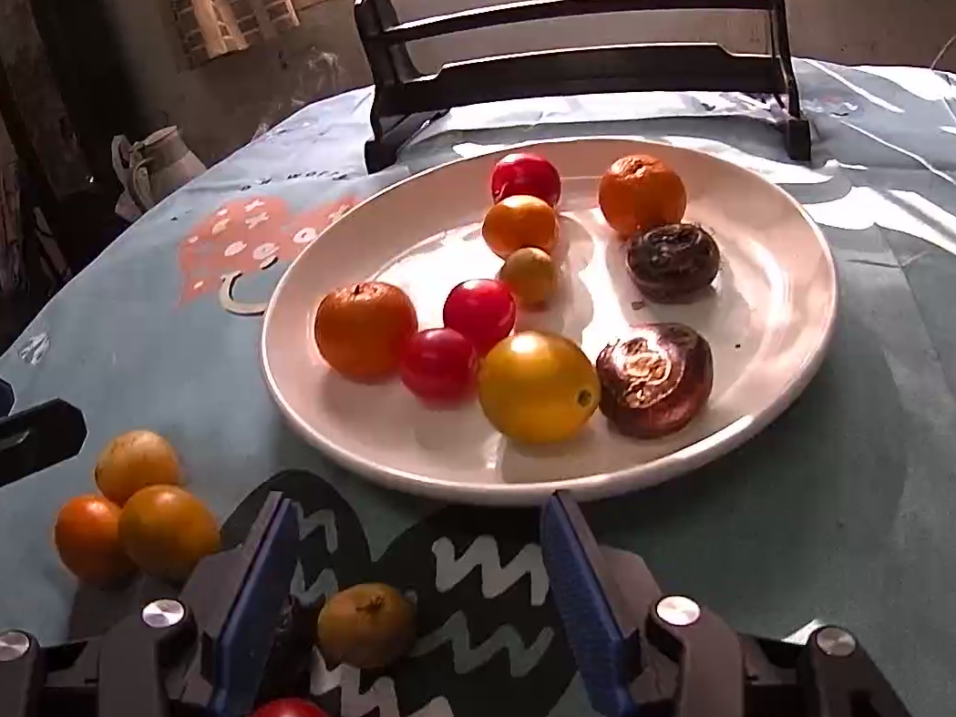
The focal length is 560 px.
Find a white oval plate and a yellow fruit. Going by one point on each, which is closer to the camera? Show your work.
White oval plate: pixel (767, 316), depth ≈ 20.0 cm
Yellow fruit: pixel (534, 382), depth ≈ 16.9 cm
Depths: 16.9 < 20.0
Answer: yellow fruit
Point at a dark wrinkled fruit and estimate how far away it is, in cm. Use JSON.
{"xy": [656, 378], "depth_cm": 16.9}
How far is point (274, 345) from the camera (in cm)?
23.7
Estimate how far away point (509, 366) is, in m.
0.174
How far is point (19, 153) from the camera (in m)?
1.462
